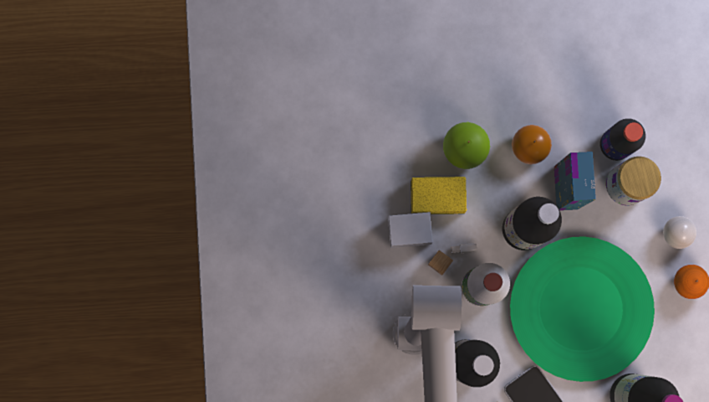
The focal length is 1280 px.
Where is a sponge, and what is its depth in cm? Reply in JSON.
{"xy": [438, 195], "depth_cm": 223.8}
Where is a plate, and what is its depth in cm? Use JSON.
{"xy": [582, 309], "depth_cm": 225.2}
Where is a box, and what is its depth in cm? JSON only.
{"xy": [410, 229], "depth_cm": 222.1}
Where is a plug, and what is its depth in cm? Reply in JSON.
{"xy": [464, 248], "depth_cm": 225.5}
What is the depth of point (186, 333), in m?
3.061
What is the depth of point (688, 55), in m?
2.302
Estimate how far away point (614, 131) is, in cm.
218.0
